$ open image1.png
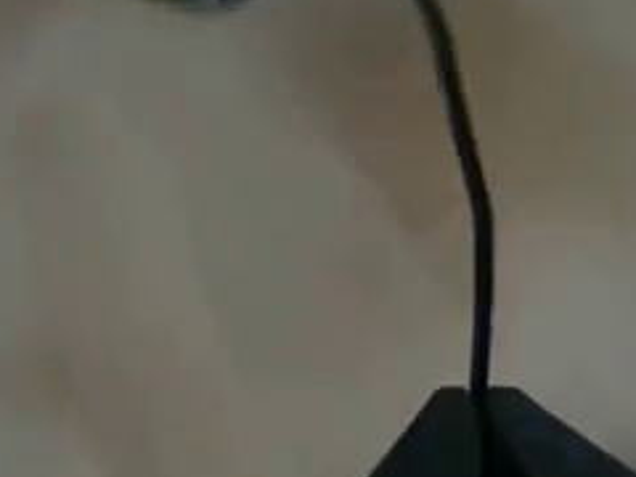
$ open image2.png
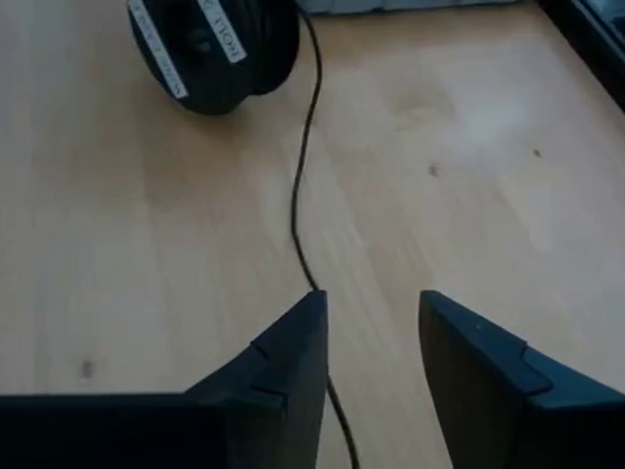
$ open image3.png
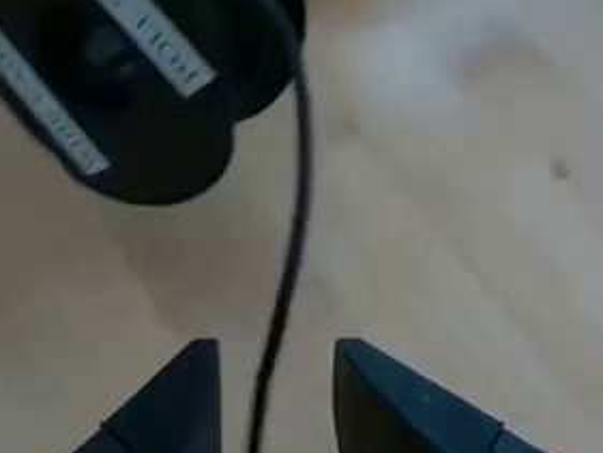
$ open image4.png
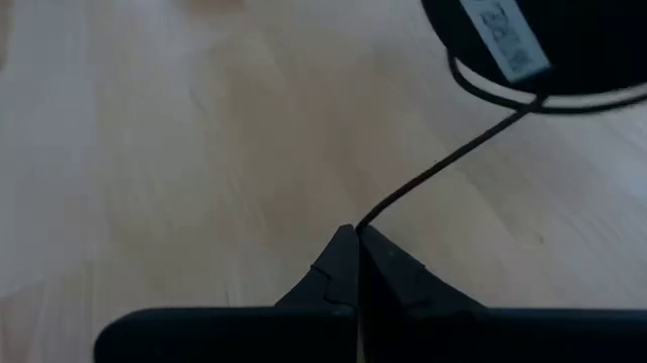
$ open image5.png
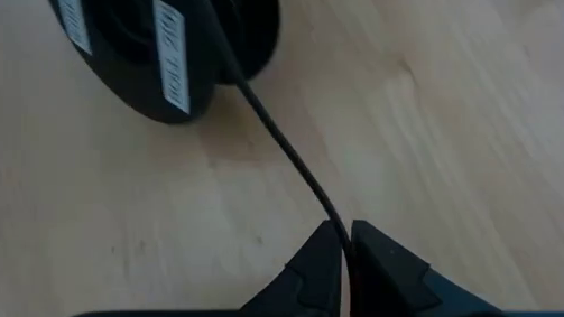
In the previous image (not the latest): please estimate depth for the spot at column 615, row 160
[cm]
11.9
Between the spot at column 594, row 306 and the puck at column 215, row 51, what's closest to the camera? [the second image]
puck at column 215, row 51
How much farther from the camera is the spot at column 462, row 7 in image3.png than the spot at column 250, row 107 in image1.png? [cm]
8.1
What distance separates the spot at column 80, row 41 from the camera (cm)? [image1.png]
26.8
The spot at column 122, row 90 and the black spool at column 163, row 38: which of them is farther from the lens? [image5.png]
spot at column 122, row 90
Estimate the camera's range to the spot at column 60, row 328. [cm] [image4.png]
10.3
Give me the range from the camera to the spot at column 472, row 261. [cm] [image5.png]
12.0
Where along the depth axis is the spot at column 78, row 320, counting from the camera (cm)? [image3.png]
17.7
